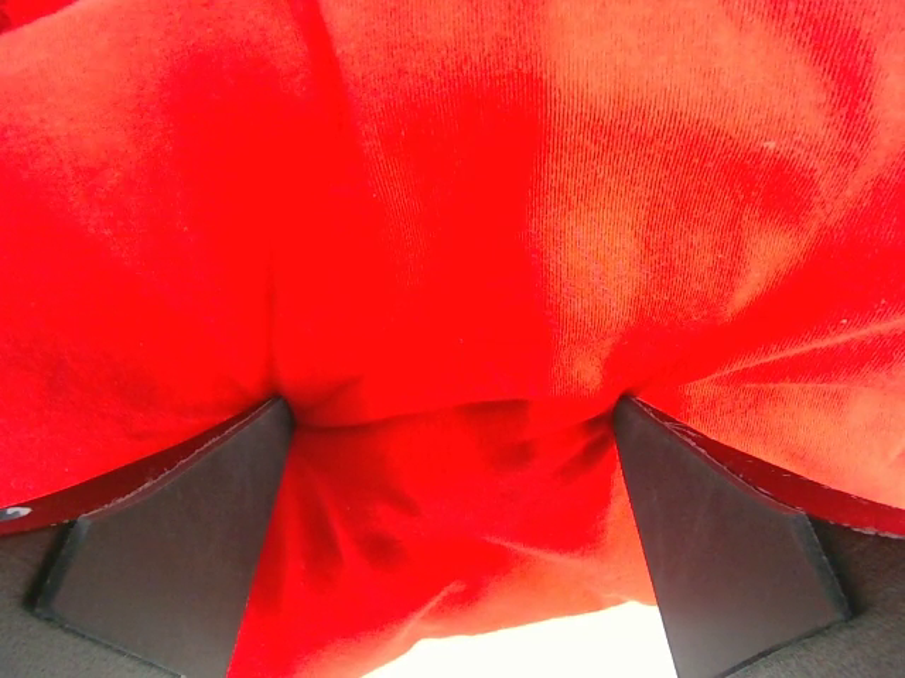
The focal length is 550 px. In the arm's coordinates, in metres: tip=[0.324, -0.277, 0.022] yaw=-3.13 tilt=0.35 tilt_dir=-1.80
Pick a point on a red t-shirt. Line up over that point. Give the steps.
Red t-shirt: pixel (495, 212)
Going straight down, the gripper lands at: (439, 409)
Error right in the picture ≈ 0.013 m
Error up in the picture ≈ 0.053 m
Picture right, in the arm's axes = (cos(yaw), sin(yaw)) = (cos(-3.13), sin(-3.13)) = (-1.000, -0.012)
Picture up, in the arm's axes = (-sin(yaw), cos(yaw)) = (0.012, -1.000)
Move = error right · picture right + error up · picture up = 0.013 · (-1.000, -0.012) + 0.053 · (0.012, -1.000) = (-0.012, -0.053) m
New position = tip + move = (0.324, -0.277) + (-0.012, -0.053) = (0.312, -0.330) m
Length of the move = √((-0.012)² + (-0.053)²) = 0.054 m
Already lined up (within 0.02 m)? 0.054 ≥ 0.02, so no
